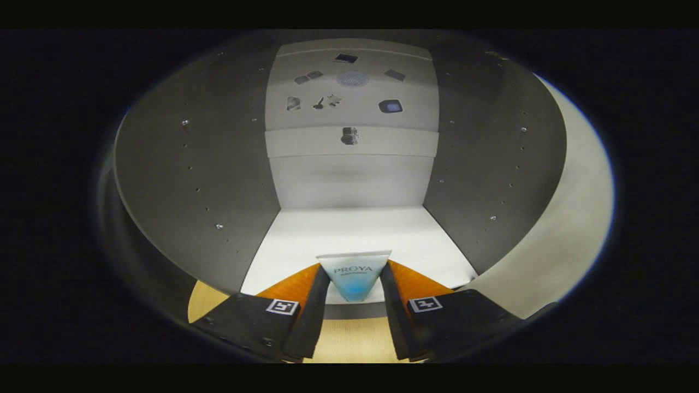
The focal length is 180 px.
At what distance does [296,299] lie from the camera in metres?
0.080

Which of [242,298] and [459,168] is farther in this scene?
[459,168]

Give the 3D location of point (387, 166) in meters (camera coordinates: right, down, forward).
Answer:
(0.035, -0.044, 0.179)

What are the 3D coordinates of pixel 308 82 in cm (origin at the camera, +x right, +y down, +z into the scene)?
(-4.3, -13.4, 13.1)

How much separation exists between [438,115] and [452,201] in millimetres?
102

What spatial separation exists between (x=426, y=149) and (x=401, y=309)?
0.548 ft

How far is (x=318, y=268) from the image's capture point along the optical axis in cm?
12.4

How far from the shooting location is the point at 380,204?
205mm

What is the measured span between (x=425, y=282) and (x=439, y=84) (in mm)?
205

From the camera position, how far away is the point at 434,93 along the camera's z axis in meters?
0.136

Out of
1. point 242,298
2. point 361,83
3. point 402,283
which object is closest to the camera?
point 242,298

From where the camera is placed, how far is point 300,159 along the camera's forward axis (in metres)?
0.170

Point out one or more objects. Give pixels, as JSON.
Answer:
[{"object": "open cabinet door", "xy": [563, 229]}]

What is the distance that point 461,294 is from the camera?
6.9 centimetres

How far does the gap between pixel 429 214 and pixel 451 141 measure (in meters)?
0.097

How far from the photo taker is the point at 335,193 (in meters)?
0.194

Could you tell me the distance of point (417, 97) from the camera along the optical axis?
14.1 centimetres

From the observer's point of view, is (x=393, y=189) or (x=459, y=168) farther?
(x=393, y=189)
